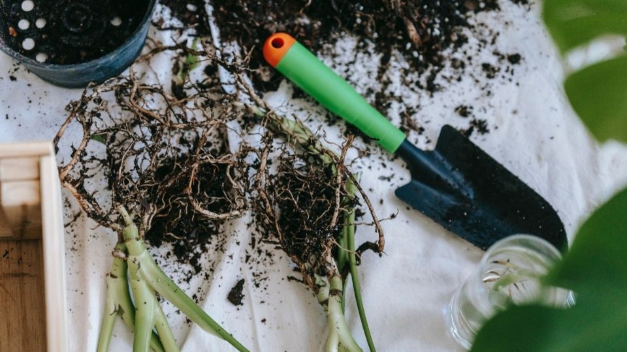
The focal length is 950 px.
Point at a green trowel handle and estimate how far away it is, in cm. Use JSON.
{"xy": [330, 89], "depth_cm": 74.6}
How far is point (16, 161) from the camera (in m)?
0.540
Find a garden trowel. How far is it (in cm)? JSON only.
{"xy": [433, 171], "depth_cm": 76.9}
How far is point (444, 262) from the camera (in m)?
0.768
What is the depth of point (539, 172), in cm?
78.5
